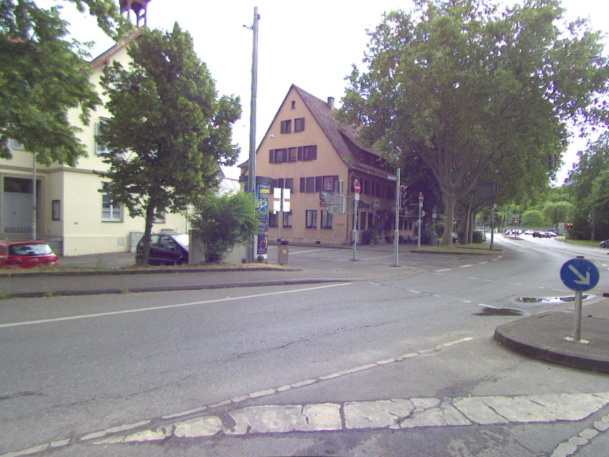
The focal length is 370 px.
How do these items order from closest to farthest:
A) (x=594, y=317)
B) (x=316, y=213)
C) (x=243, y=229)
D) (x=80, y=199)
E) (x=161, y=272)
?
(x=594, y=317) < (x=161, y=272) < (x=243, y=229) < (x=80, y=199) < (x=316, y=213)

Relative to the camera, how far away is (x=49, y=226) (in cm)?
2169

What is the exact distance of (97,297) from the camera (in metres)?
7.36

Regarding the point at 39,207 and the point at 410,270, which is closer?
the point at 410,270

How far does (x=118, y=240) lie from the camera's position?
22614 mm

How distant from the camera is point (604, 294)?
931 cm

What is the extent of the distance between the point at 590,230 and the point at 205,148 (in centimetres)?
7998

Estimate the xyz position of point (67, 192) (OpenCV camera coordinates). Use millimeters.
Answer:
(-12915, -1864, 20551)

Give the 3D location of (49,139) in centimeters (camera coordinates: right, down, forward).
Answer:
(-866, -289, 1282)

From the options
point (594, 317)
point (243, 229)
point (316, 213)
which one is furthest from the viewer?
point (316, 213)

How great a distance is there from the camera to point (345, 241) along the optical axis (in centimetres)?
3251

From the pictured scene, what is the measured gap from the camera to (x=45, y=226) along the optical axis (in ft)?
71.9

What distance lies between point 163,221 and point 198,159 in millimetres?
15536

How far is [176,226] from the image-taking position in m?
25.5

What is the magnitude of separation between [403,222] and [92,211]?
3426cm

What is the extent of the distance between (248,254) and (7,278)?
7799mm

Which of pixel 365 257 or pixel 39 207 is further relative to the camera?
pixel 39 207

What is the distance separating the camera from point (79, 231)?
829 inches

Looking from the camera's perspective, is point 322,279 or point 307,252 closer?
point 322,279

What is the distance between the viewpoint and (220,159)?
37.9ft

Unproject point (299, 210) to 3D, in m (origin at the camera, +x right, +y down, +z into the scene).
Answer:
(-0.43, -1.59, 34.94)

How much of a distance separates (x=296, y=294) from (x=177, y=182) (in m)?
4.45

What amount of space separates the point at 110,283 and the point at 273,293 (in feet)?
11.8
